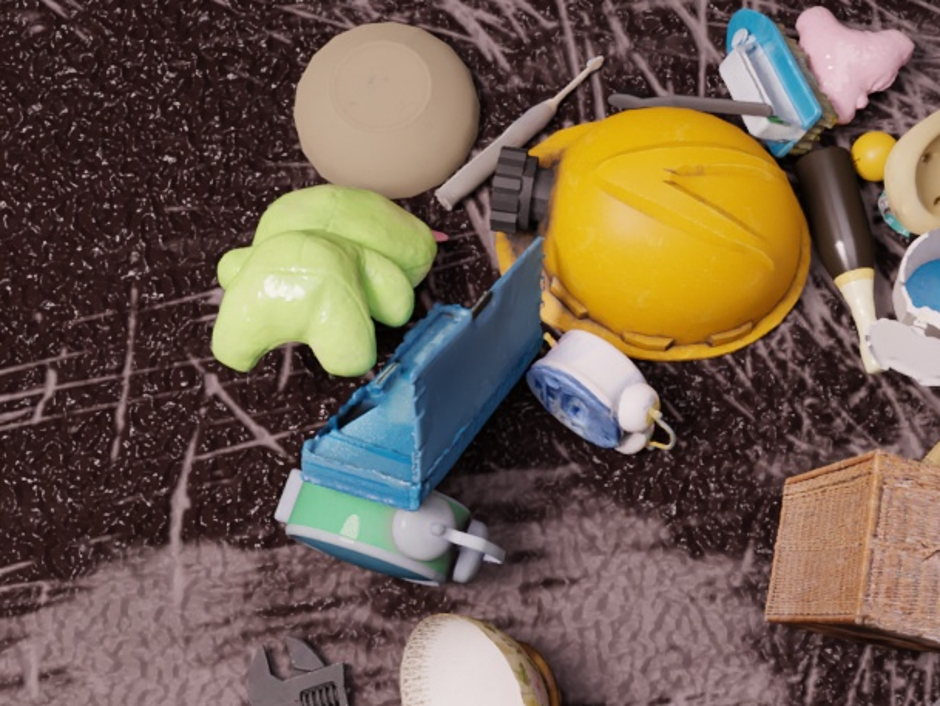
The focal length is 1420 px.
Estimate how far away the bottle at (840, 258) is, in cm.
112.5
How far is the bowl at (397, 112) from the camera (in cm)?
114.7
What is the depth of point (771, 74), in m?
1.111
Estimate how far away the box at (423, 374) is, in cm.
99.6
